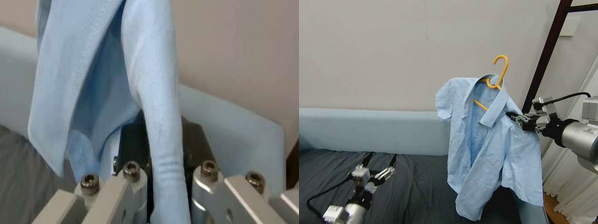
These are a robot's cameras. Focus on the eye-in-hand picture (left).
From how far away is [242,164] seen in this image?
2.110 feet

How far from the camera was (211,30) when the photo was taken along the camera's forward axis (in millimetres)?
644

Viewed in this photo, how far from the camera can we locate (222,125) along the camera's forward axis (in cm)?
66.2

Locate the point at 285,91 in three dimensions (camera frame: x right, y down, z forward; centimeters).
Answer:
(41.4, -4.7, 66.3)

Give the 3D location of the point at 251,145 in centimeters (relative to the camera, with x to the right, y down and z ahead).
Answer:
(30.2, 7.5, 63.8)

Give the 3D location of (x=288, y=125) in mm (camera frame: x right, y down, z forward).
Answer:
(456, 35, 707)

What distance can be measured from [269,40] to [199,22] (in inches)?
7.72

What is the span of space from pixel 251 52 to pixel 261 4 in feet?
0.342

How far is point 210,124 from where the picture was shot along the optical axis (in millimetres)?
667

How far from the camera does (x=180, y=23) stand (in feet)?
2.149

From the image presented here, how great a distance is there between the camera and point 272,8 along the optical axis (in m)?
0.580

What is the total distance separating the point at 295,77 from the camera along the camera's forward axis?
2.096 ft

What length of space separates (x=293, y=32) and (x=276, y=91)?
0.458ft

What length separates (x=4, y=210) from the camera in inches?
25.55

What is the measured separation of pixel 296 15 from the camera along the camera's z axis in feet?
1.880
